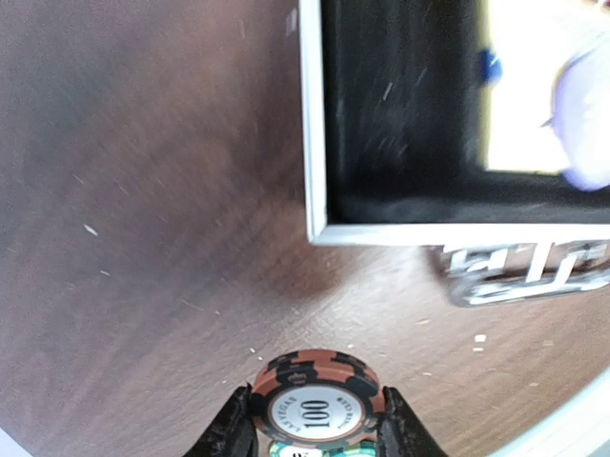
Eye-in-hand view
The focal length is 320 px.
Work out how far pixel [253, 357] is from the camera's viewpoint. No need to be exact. 14 cm
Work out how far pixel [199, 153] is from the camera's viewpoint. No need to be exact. 11 cm
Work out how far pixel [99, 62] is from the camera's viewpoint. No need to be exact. 10 cm
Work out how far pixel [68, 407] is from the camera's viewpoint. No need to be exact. 17 cm
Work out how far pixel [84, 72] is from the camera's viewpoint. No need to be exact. 10 cm
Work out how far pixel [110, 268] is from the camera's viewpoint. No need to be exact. 13 cm
